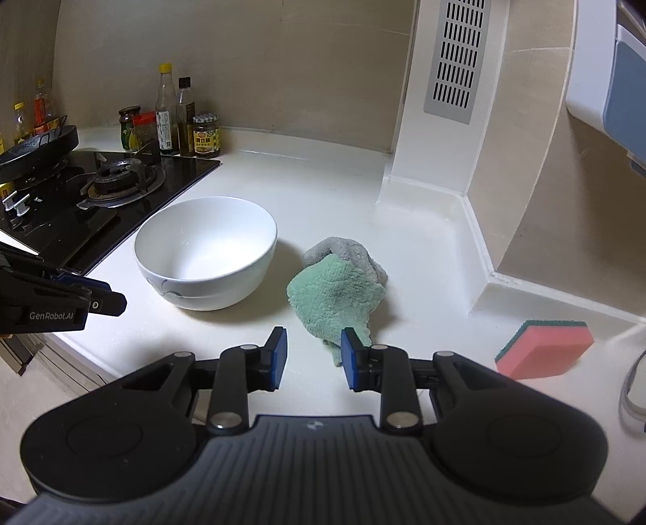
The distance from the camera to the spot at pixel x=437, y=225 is 19.6 in.
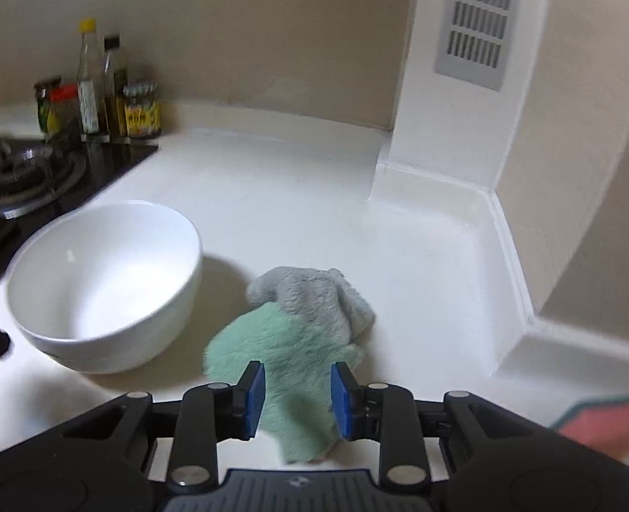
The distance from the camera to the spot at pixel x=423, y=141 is 16.8 in.
